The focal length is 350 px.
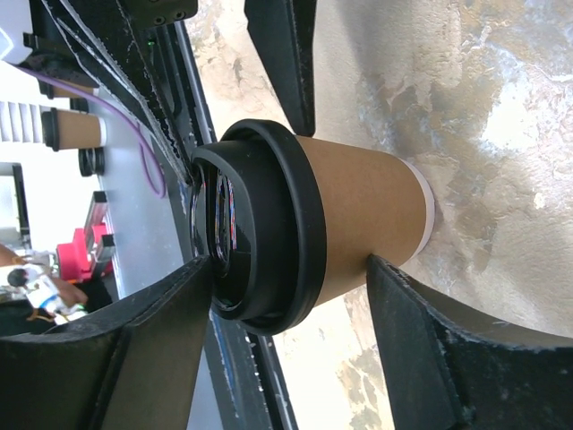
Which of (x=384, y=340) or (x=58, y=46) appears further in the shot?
(x=58, y=46)

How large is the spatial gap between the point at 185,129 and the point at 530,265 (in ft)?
1.227

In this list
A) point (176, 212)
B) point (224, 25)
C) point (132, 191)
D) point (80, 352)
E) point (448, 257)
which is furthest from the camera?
point (132, 191)

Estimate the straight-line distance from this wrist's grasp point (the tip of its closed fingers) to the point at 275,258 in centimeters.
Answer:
3.3

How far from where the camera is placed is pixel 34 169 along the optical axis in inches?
81.97

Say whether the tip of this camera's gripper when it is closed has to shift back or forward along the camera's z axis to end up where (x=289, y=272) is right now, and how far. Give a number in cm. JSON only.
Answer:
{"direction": "back", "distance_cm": 2.7}

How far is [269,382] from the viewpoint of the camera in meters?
0.335

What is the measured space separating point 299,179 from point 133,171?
1.863 ft

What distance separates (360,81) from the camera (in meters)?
0.209

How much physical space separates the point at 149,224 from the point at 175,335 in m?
0.499

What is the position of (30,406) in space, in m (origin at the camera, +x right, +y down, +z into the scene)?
(-0.038, 0.027, 0.050)

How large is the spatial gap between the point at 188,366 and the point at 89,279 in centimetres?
101.8

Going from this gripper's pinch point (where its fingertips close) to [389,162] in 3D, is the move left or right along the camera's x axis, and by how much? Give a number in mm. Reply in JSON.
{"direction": "right", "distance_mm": 48}

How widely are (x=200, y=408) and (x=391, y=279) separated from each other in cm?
44.8

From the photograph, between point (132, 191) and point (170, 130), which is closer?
point (170, 130)

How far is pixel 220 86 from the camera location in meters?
0.348

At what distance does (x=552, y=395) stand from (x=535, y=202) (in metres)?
0.119

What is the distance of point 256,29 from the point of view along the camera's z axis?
0.163m

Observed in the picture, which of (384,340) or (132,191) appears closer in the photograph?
(384,340)

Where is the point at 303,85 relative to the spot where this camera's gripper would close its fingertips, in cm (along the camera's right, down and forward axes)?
(0.6, -7.6, 0.2)

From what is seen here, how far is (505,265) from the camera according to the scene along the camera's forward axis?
15.5 cm

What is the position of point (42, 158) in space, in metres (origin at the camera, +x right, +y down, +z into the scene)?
(-1.516, -0.376, 2.100)

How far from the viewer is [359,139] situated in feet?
0.703

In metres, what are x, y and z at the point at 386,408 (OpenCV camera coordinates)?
(0.058, 0.117, 0.219)

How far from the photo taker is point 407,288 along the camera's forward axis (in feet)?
0.335

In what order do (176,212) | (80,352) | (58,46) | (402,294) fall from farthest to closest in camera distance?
(176,212) > (58,46) > (402,294) > (80,352)

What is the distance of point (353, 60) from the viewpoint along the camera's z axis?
21.2 centimetres
